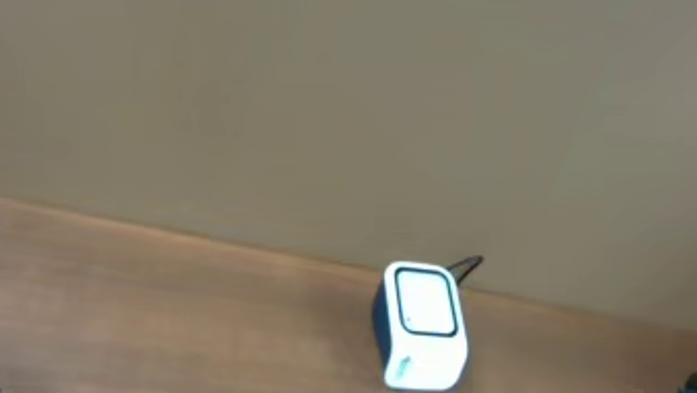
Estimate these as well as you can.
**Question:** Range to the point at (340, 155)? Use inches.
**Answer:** 30.7

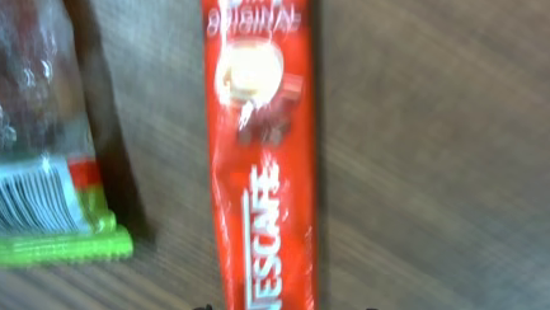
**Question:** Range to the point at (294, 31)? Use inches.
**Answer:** 4.4

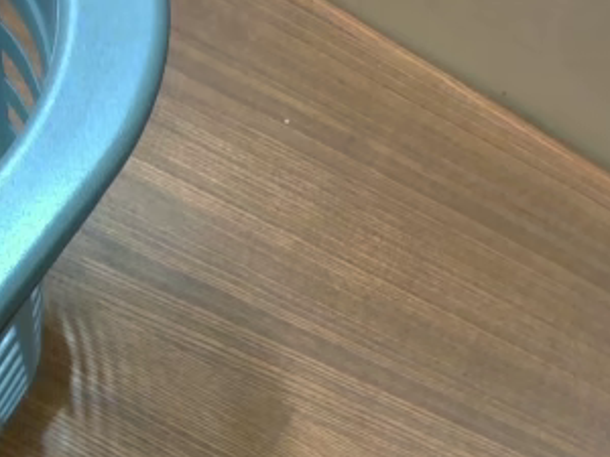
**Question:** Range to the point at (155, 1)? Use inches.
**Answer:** 5.0

